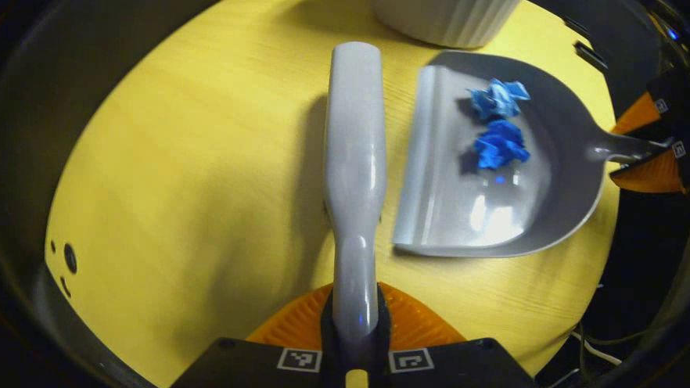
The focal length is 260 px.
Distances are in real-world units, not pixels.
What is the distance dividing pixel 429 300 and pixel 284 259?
12.4 cm

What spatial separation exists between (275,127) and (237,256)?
0.136 meters

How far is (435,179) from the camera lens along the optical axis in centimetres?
20.6

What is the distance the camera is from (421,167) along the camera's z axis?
8.20 inches

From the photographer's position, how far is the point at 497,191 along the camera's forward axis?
0.199 meters

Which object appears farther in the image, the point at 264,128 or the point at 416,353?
the point at 264,128

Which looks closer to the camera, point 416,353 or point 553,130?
point 416,353

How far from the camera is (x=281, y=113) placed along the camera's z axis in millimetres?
224

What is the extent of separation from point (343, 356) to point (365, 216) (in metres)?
0.077

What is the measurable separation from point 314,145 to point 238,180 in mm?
77

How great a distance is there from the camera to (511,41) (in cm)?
25.4

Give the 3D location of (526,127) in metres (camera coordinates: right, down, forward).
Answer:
(0.191, -0.077, 0.205)

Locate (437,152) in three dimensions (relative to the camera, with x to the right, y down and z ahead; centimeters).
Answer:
(8.3, -4.1, 21.0)

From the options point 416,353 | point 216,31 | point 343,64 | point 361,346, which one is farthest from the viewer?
point 216,31

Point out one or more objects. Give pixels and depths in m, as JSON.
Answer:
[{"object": "yellow tabletop", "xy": [186, 153], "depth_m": 0.217}, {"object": "small broom", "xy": [353, 145], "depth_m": 0.130}, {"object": "grey dustpan", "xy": [530, 200], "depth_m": 0.193}]

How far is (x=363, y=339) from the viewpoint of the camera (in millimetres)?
92

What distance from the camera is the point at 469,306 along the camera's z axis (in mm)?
178

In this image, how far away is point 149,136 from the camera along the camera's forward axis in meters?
0.224
